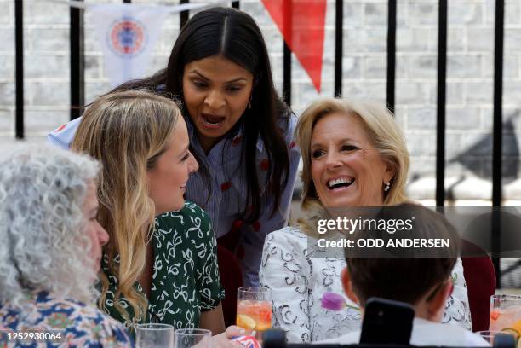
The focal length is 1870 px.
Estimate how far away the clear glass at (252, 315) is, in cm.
385.4
